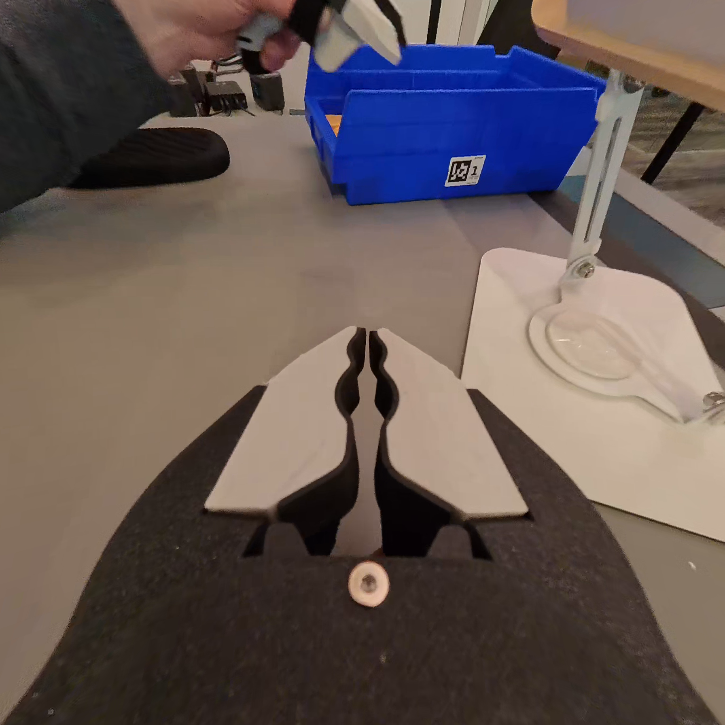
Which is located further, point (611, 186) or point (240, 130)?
point (240, 130)

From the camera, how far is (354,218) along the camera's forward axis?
1.125 feet

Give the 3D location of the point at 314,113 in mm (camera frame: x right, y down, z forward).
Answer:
(-58, -301, 389)

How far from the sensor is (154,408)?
0.650ft

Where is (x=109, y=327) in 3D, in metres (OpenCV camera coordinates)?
(-0.181, -0.025, 0.236)

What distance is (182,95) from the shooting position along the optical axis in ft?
1.958

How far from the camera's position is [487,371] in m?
0.220

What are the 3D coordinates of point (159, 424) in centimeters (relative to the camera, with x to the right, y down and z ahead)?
(-11.8, 3.6, 19.2)

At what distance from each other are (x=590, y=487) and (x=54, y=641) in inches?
9.95

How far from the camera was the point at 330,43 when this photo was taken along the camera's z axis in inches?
10.53

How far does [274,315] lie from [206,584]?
0.217m

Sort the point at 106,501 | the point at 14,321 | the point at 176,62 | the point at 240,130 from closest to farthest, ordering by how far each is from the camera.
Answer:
the point at 106,501, the point at 14,321, the point at 176,62, the point at 240,130

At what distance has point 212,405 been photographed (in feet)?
0.658

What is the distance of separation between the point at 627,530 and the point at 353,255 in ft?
0.888

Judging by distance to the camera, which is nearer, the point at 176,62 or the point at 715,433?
the point at 715,433

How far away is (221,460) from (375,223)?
0.316 metres

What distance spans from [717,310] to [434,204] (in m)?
0.276

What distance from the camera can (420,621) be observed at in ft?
0.150

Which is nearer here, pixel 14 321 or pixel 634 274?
pixel 14 321

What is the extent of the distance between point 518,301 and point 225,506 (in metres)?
0.266

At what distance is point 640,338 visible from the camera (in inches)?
9.48

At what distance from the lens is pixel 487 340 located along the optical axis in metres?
0.238

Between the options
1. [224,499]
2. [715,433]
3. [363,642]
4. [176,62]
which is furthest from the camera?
[176,62]
